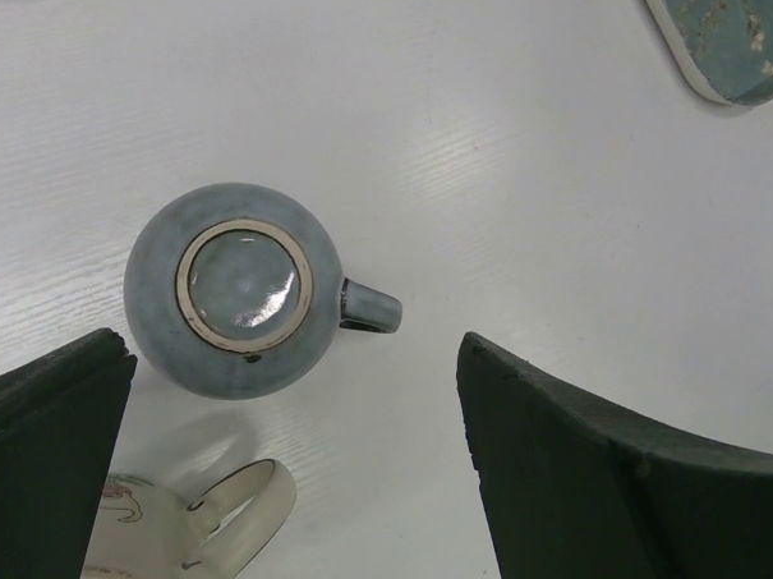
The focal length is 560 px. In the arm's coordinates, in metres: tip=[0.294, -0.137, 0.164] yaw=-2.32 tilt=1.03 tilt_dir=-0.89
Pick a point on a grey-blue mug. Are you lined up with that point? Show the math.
Grey-blue mug: pixel (242, 297)
Going straight down, the gripper lands at: (257, 341)
Gap right in the picture ≈ -0.006 m
Gap up in the picture ≈ 0.017 m
Picture right, in the arm's axes = (cos(yaw), sin(yaw)) = (cos(-2.32), sin(-2.32)) = (-0.681, -0.732)
Picture up, in the arm's axes = (-sin(yaw), cos(yaw)) = (0.732, -0.681)
Move = gap right × picture right + gap up × picture up = -0.006 × (-0.681, -0.732) + 0.017 × (0.732, -0.681) = (0.017, -0.007) m
Target = tip + move = (0.294, -0.137) + (0.017, -0.007) = (0.311, -0.144) m
Distance to move = √(0.017² + (-0.007)²) = 0.018 m
Lined up (within 0.02 m)? 0.018 < 0.02, so yes
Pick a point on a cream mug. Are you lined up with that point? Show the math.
Cream mug: pixel (151, 541)
Going straight down, the gripper lands at: (257, 341)
Gap right in the picture ≈ -0.037 m
Gap up in the picture ≈ -0.074 m
Picture right, in the arm's axes = (cos(yaw), sin(yaw)) = (cos(-2.32), sin(-2.32)) = (-0.681, -0.732)
Picture up, in the arm's axes = (-sin(yaw), cos(yaw)) = (0.732, -0.681)
Move = gap right × picture right + gap up × picture up = -0.037 × (-0.681, -0.732) + (-0.074) × (0.732, -0.681) = (-0.029, 0.077) m
Target = tip + move = (0.294, -0.137) + (-0.029, 0.077) = (0.265, -0.060) m
Distance to move = √((-0.029)² + 0.077²) = 0.082 m
Lined up (within 0.02 m)? 0.082 ≥ 0.02, so no
